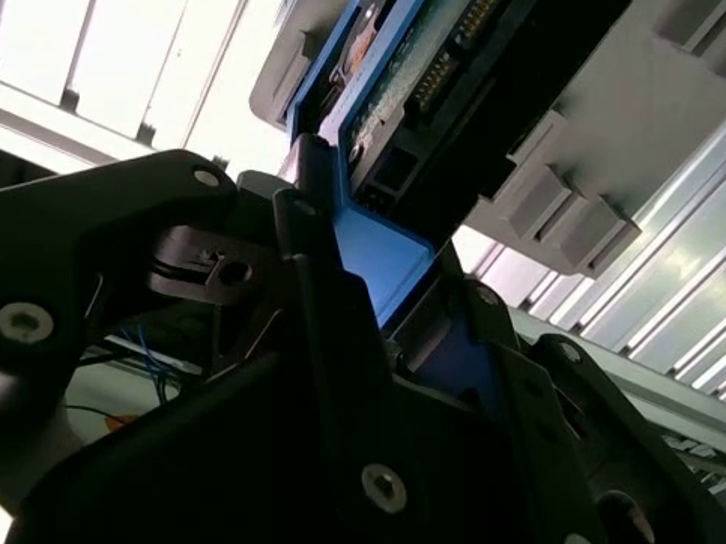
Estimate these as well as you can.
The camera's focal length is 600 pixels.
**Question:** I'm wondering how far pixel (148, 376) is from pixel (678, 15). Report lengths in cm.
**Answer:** ~126.6 centimeters.

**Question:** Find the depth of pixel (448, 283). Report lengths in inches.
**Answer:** ~5.2 inches.

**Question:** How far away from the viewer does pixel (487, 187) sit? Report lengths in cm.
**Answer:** ~12.7 centimeters.

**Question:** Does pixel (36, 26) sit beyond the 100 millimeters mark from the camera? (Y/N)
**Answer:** Y.

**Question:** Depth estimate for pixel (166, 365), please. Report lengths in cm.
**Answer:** ~114.0 centimeters.

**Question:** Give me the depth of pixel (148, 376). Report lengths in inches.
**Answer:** ~51.7 inches.

